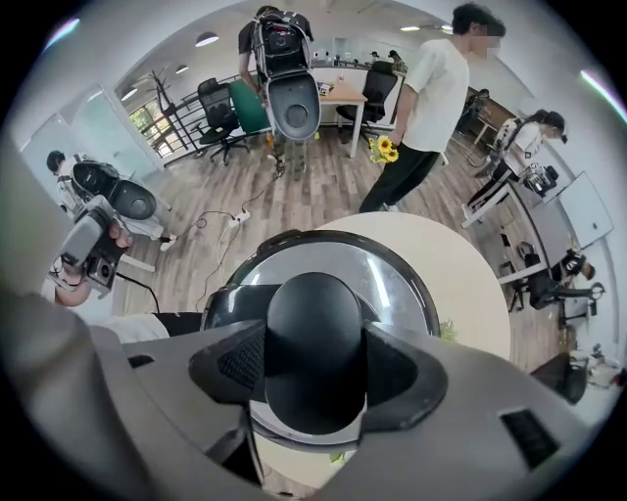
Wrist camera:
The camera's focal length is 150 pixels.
The photo places the spot at x=221, y=178 at a depth of 1.7 m.
The range from the camera to the spot at x=226, y=183 is 1.6 m.
Depth-wise, of the spot at x=191, y=265 and the spot at x=431, y=197, the nearer is the spot at x=191, y=265.
From where the picture was taken, the spot at x=184, y=231 is about 1.4 m away.
In the real scene, the spot at x=431, y=197 and the spot at x=221, y=178 are separated by 2.7 m, point to point.
distance from the spot at x=342, y=202 to the spot at x=191, y=265 is roughly 1.6 m
The depth at the spot at x=342, y=202 is 1.4 m.
Along the camera's viewing axis, the spot at x=296, y=192 is 1.5 m out.
